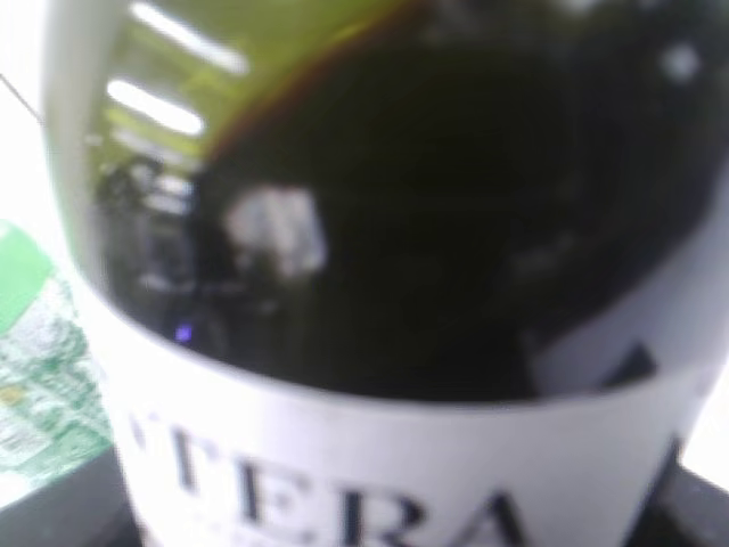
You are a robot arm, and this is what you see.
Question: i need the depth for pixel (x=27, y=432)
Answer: Approximately 0.154 metres

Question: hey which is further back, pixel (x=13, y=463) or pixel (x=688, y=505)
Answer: Pixel (x=13, y=463)

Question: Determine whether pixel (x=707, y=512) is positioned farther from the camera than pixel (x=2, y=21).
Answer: No

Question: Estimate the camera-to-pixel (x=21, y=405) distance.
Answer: Approximately 0.154 metres

